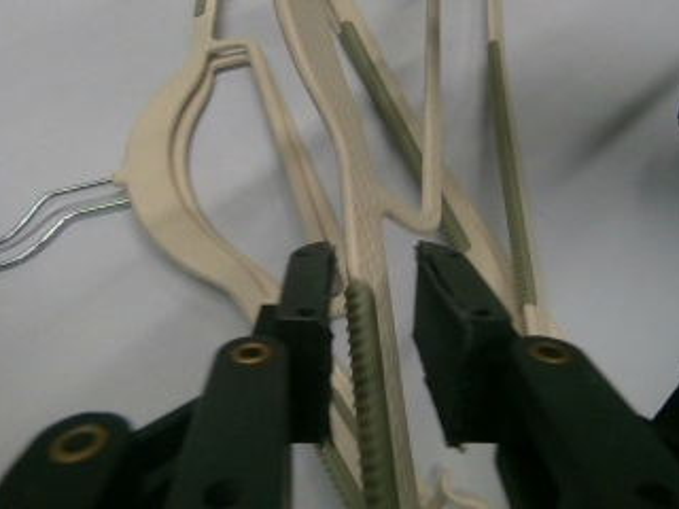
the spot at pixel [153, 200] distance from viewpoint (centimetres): 18.9
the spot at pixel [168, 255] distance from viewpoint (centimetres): 17.9
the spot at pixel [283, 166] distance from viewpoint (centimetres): 20.4
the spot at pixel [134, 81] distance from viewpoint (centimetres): 23.1
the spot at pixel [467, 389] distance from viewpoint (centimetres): 7.7
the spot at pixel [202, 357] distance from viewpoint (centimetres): 16.0
